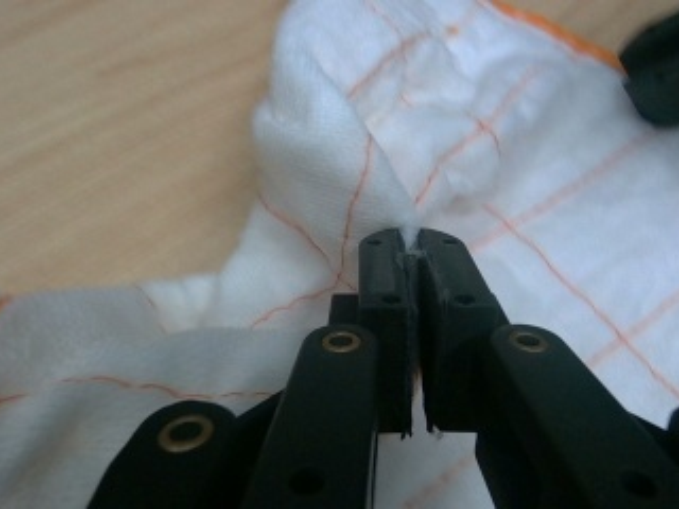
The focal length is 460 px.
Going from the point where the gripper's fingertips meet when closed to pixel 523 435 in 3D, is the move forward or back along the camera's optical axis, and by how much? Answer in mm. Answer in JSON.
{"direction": "back", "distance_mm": 55}

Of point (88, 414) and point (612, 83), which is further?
point (612, 83)

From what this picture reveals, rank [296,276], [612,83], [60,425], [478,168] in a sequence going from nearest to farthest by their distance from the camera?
1. [60,425]
2. [296,276]
3. [478,168]
4. [612,83]

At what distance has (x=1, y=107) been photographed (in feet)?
0.534

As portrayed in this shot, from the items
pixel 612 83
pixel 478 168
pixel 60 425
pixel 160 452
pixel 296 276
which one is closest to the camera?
pixel 160 452

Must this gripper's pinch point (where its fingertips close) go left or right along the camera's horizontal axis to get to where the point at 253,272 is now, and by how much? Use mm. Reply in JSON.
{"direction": "left", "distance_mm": 38}

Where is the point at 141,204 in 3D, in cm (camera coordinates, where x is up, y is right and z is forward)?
(1.5, -6.0, 14.3)

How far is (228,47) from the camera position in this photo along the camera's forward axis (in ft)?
0.581

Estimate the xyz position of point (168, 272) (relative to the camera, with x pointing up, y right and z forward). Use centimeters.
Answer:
(-0.5, -4.8, 13.2)

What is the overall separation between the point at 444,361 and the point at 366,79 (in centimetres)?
10.9

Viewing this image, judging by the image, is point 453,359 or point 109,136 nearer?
point 453,359

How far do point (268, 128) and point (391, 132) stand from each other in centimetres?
4.1

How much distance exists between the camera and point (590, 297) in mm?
127

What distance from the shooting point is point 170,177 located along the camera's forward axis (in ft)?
0.485

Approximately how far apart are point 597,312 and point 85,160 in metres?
0.163

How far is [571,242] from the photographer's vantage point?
0.135m

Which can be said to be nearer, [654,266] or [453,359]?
[453,359]

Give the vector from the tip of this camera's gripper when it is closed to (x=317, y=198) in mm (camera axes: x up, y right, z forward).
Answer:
(20, -22, 2)

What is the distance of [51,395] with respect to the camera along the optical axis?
94 mm

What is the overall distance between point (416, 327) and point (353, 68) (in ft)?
0.328

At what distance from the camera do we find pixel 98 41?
7.06 inches

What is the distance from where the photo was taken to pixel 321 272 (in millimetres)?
116

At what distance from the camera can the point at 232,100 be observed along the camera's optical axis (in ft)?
0.537

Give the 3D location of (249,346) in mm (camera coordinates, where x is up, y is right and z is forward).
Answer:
(-20, -20, 103)

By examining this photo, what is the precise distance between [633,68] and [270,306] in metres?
0.147

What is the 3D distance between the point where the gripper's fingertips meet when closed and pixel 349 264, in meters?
0.015
